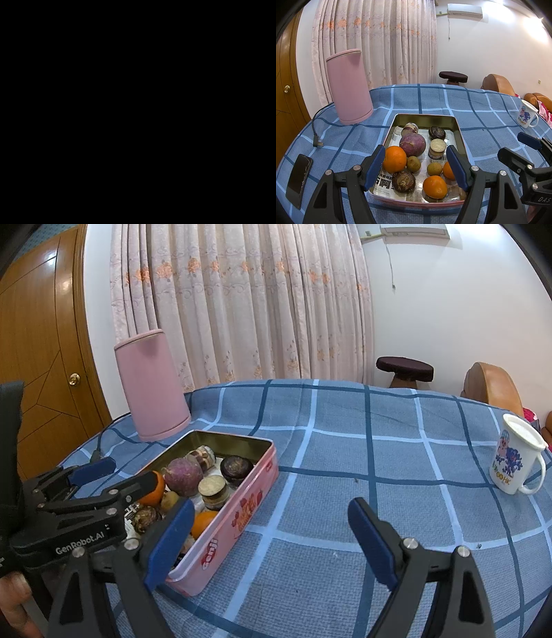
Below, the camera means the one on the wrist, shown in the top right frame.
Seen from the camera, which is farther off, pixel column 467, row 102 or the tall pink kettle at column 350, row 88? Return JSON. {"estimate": "pixel column 467, row 102"}
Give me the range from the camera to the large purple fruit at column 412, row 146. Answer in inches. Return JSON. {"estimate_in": 7.1}
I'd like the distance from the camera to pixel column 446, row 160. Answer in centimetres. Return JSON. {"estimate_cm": 20.0}
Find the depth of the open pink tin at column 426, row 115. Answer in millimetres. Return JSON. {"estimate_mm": 261}
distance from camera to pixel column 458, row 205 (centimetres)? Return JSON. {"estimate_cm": 10.7}
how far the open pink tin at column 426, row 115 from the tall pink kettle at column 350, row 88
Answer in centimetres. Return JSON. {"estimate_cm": 22.9}
